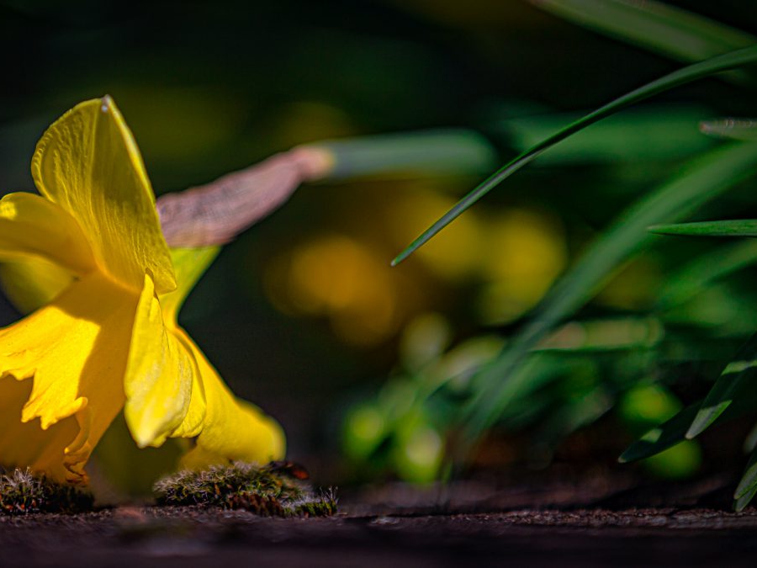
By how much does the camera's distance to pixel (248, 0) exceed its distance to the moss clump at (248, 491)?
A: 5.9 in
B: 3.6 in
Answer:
B
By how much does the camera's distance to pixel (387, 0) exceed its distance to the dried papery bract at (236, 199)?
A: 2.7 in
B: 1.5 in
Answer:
A
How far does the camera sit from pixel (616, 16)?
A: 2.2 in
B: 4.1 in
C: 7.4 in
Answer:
C
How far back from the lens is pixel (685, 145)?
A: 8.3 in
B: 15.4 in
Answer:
A
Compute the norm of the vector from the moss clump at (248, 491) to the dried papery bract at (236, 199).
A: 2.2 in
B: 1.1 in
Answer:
A
